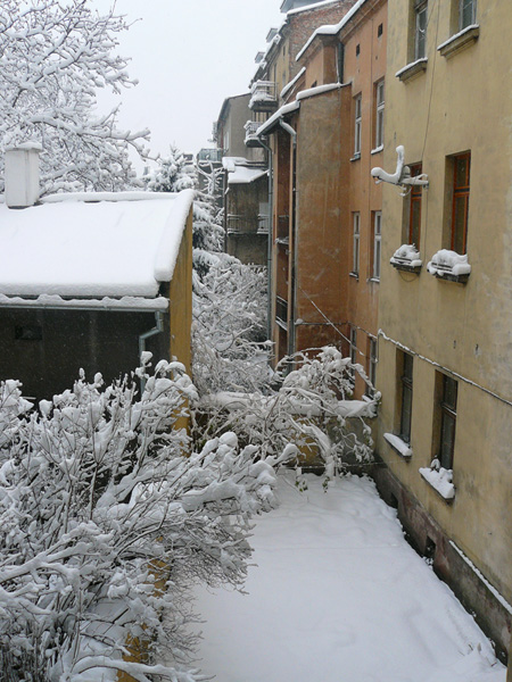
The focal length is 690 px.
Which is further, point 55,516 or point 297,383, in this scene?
point 297,383

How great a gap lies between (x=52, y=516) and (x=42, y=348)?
12.4 feet

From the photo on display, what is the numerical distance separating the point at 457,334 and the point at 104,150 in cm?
866

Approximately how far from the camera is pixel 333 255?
58.9 ft

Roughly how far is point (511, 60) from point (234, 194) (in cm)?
2311

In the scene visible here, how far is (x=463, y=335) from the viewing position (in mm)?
8852

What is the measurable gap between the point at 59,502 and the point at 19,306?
3744mm

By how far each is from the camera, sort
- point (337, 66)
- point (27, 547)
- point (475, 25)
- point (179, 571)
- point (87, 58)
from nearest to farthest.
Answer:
point (27, 547)
point (179, 571)
point (475, 25)
point (87, 58)
point (337, 66)

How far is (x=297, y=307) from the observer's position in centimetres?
1802

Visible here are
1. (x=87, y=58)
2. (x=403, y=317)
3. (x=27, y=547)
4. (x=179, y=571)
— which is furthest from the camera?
(x=87, y=58)

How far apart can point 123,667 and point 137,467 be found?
1454mm

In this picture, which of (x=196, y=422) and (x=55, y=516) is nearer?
(x=55, y=516)

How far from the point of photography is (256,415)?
12141mm

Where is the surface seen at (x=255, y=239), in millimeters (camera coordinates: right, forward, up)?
(-26, 31109, 4566)

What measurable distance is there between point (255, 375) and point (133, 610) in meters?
11.1

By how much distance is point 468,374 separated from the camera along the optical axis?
865 centimetres

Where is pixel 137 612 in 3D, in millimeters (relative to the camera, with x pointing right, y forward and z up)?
(-707, 4125, -1613)

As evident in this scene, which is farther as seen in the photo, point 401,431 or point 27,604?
point 401,431

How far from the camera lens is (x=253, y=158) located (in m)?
35.1

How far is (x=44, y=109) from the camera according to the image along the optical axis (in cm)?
1572

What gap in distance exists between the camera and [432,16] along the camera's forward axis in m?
10.1

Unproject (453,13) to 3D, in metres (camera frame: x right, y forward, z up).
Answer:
(2.68, 9.42, 4.46)

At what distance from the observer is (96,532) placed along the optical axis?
3943mm
